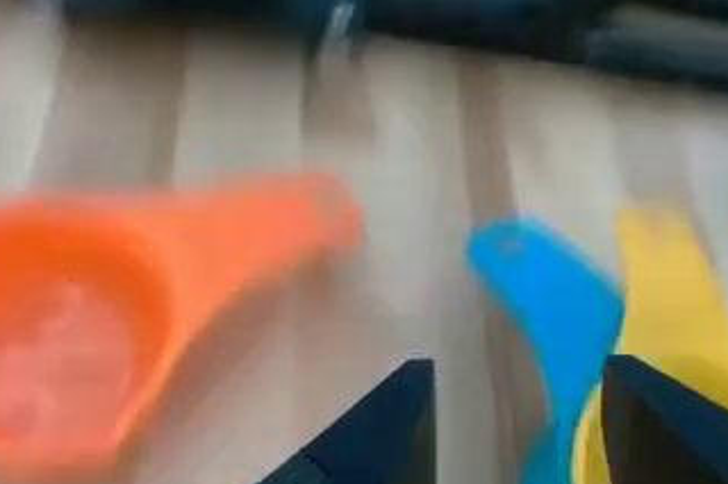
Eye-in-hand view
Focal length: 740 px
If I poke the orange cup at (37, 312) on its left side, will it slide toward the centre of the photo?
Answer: yes
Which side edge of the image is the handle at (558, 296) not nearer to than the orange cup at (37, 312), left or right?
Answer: left
